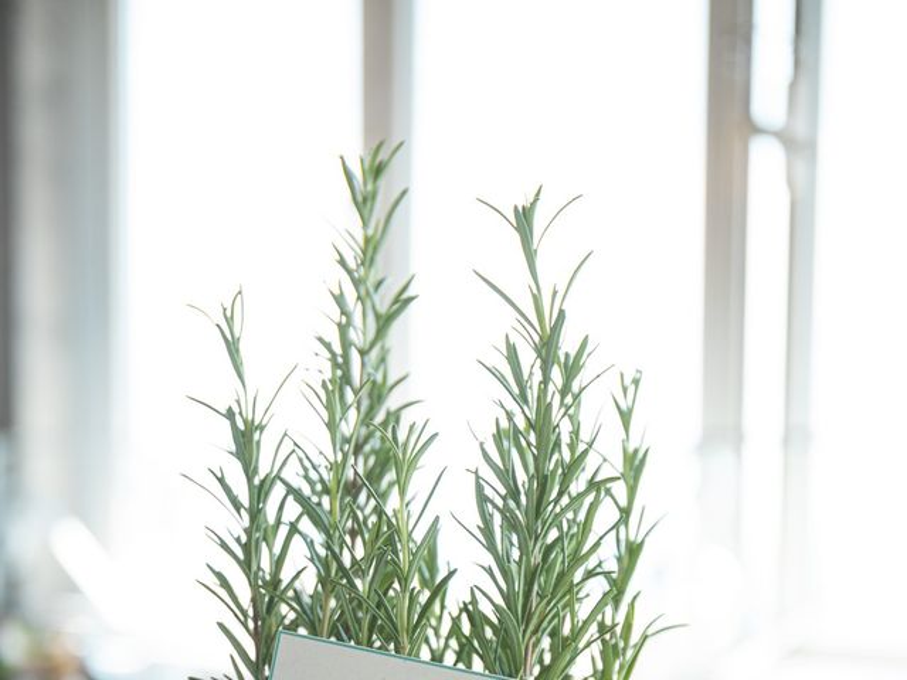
**What's the actual width across the rosemary sprig located at x=364, y=459?**
0.048 m

